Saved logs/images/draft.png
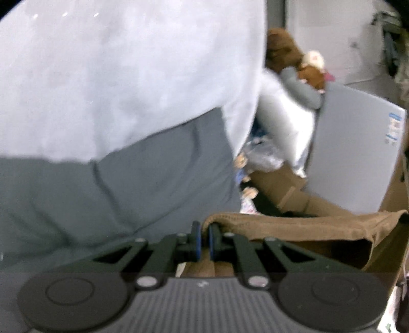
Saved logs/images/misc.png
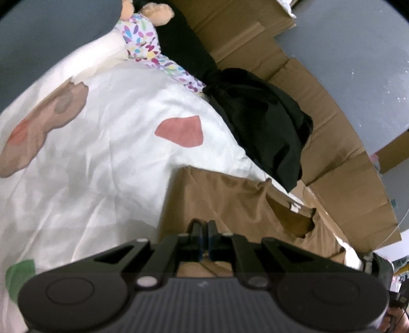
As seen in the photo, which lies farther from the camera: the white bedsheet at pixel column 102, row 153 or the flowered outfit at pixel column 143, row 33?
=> the flowered outfit
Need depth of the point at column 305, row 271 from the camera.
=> It's about 2.4 inches away.
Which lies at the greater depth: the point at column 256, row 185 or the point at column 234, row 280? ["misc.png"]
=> The point at column 256, row 185 is further.
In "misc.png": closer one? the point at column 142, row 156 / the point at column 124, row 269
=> The point at column 124, row 269 is in front.
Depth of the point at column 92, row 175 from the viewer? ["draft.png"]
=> 15.1 inches or so.
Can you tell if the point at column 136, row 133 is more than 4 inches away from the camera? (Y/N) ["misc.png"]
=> Y
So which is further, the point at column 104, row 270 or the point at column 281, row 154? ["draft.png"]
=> That's the point at column 281, row 154.
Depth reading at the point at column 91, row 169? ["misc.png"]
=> Approximately 7.4 inches.
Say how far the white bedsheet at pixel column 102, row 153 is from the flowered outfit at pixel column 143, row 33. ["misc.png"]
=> Around 10.2 inches, point to point.
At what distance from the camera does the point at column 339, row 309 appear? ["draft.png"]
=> It's about 1.4 inches away.
